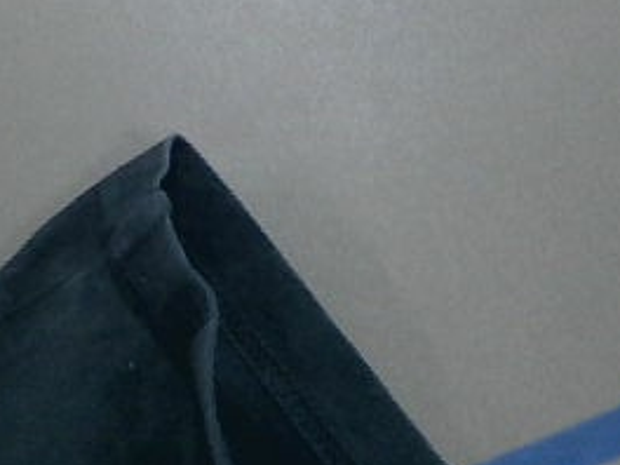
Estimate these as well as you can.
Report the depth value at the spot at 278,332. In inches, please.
10.3

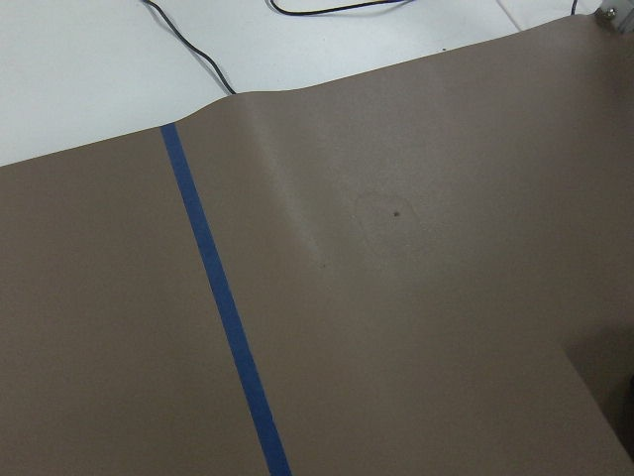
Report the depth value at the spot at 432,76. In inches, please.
13.8

